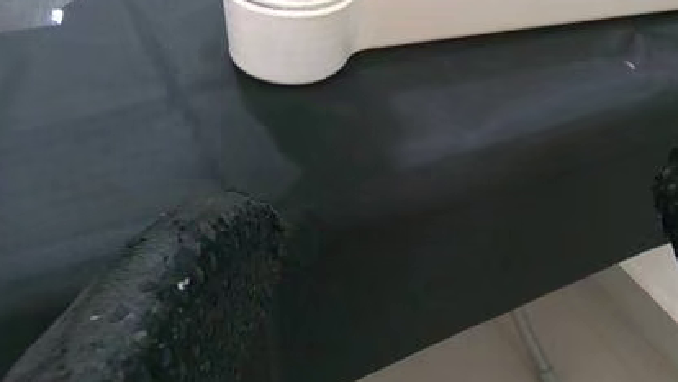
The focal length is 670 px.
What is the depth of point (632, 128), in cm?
34.4
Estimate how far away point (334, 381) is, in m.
0.313
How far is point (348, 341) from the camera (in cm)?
30.3
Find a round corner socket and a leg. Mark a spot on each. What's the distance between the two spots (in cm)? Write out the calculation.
Round corner socket: pixel (284, 46), depth ~ 29.0 cm
Leg: pixel (531, 340), depth ~ 101.8 cm
Offset across the image ~ 39.3 cm
Depth offset = 101.8 - 29.0 = 72.8 cm
Total distance = sqrt(offset across the image**2 + depth offset**2) = sqrt(39.3**2 + 72.8**2) = 82.7 cm
